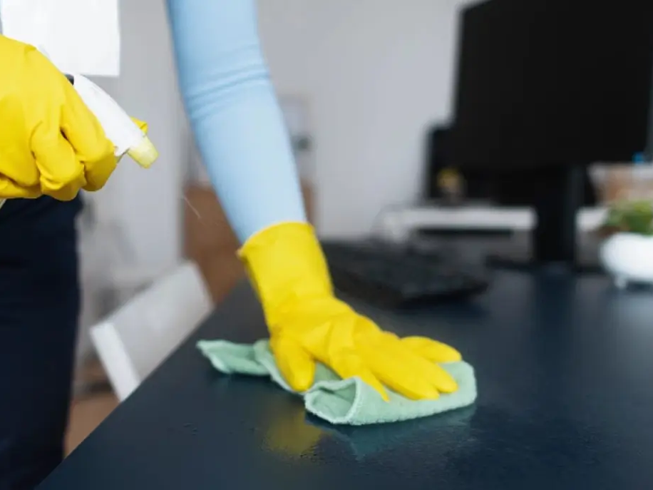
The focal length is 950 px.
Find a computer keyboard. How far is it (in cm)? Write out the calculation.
Pixel: (401, 273)
Edges: (328, 264), (487, 283)
Apparent size = √((487 − 328)² + (283 − 264)²) = 160 px
True size ≈ 22.2 cm
Depth = focal length × true size ÷ apparent size = 950 × 22.2 ÷ 160 = 131.8 cm
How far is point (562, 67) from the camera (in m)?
1.56
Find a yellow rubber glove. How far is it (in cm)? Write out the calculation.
Pixel: (332, 323)
Edges: (241, 251), (436, 397)
Apparent size = √((436 − 241)² + (397 − 251)²) = 244 px
True size ≈ 23.9 cm
Depth = focal length × true size ÷ apparent size = 950 × 23.9 ÷ 244 = 93.1 cm
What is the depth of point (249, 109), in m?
1.02
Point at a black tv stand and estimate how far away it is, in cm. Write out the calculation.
Pixel: (553, 226)
Edges: (540, 268), (572, 165)
Apparent size = √((572 − 540)² + (268 − 165)²) = 108 px
True size ≈ 17.6 cm
Depth = focal length × true size ÷ apparent size = 950 × 17.6 ÷ 108 = 154.8 cm
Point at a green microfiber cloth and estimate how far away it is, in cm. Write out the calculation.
Pixel: (340, 390)
Edges: (202, 353), (470, 404)
Apparent size = √((470 − 202)² + (404 − 353)²) = 273 px
True size ≈ 24.3 cm
Depth = focal length × true size ÷ apparent size = 950 × 24.3 ÷ 273 = 84.6 cm
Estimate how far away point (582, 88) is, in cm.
152.7
